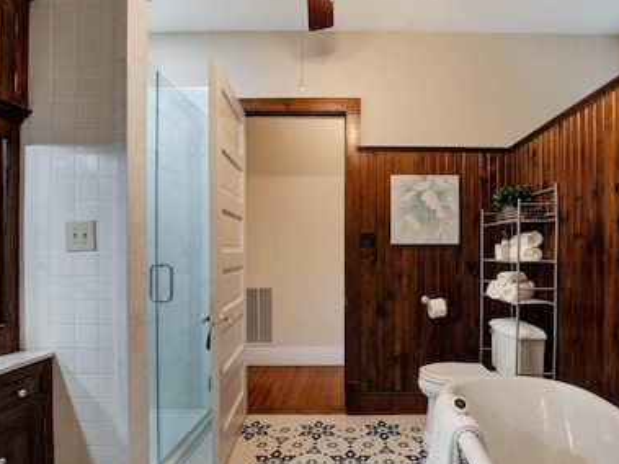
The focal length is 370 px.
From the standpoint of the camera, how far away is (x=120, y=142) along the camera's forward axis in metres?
1.64

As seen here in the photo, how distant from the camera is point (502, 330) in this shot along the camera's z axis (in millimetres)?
2035

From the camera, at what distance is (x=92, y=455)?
1.59 meters

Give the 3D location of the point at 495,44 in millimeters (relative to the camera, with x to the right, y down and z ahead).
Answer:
(1338, -1319, 2630)

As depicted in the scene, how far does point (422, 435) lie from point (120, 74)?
2.45m

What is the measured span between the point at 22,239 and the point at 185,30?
1848 mm

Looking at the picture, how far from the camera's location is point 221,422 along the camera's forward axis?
1.92 metres

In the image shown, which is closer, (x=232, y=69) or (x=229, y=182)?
(x=229, y=182)

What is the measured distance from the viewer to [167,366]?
2.16 m

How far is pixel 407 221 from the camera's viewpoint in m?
2.58

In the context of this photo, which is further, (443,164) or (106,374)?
(443,164)

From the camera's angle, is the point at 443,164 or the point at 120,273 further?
the point at 443,164

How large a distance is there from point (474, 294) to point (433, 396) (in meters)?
0.85

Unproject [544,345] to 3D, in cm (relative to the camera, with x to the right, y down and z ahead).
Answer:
(131, 63, 191)

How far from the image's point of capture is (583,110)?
5.69ft

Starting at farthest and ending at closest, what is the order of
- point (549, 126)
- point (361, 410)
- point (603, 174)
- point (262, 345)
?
point (262, 345) > point (361, 410) > point (549, 126) > point (603, 174)

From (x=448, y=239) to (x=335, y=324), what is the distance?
163 cm

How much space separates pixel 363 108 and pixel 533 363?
1.97m

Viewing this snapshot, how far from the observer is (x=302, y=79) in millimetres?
2741

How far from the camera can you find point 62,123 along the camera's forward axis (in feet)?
5.58

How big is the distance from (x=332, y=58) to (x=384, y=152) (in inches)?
30.0

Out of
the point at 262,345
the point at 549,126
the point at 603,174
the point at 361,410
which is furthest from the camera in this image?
the point at 262,345

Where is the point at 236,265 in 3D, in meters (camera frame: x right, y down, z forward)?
(-0.43, 0.21, 2.34)
